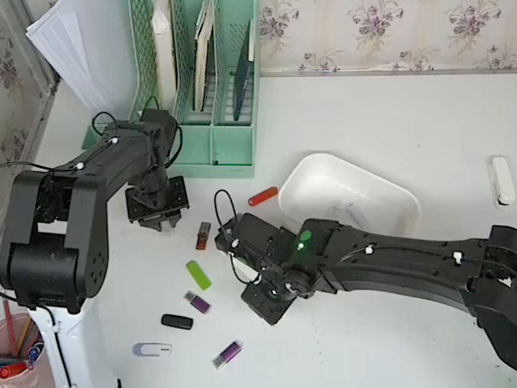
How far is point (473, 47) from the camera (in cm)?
124.2
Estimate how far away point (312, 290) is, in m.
0.612
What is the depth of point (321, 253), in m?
0.601
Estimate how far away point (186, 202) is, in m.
0.881
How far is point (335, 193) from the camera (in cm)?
102.6
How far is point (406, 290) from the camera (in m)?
0.541
